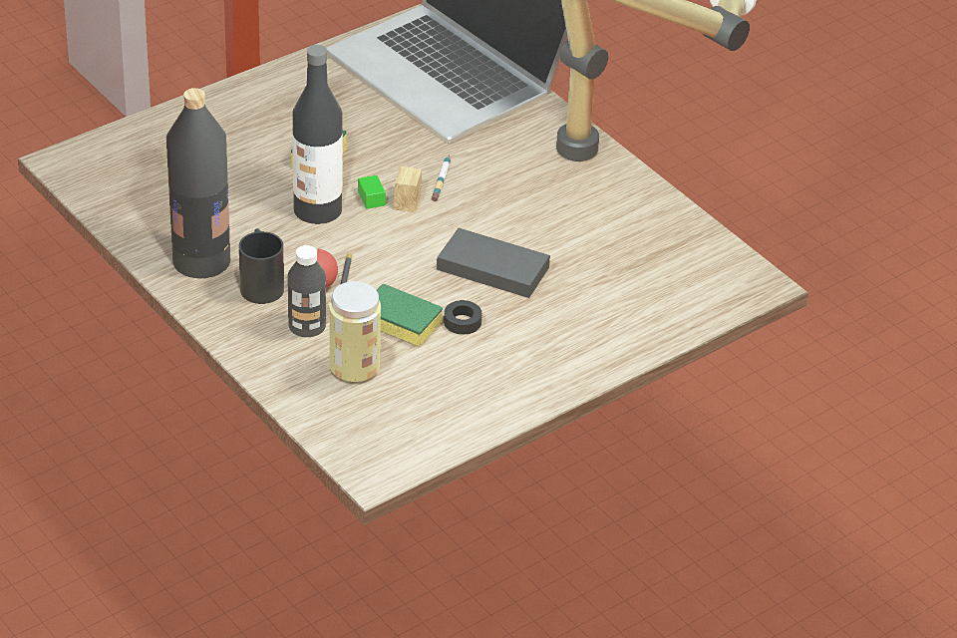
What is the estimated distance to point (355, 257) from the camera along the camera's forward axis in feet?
12.884

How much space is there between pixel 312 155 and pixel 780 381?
1442 mm

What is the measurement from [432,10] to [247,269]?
814 mm

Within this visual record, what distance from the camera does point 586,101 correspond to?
4069mm

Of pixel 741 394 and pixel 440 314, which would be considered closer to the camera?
pixel 440 314

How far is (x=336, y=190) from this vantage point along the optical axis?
3961 mm

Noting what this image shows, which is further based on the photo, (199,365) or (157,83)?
(157,83)

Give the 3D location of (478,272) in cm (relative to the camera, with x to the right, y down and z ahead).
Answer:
(-0.1, -7.0, 387.9)

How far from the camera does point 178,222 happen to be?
12.525 ft

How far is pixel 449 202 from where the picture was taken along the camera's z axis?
4.038 m

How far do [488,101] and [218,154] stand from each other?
63.6cm

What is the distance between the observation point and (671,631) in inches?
177.13

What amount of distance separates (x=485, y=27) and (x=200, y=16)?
1.694m

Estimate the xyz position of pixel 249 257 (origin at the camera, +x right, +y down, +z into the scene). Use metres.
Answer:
(-0.338, -0.091, 3.783)

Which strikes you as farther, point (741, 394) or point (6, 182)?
point (6, 182)

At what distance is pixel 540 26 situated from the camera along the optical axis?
4251mm

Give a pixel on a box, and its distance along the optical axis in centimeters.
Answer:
(493, 262), 388.9 centimeters

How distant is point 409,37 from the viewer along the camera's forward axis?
4357 millimetres

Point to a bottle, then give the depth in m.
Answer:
(317,146), 3.886 m
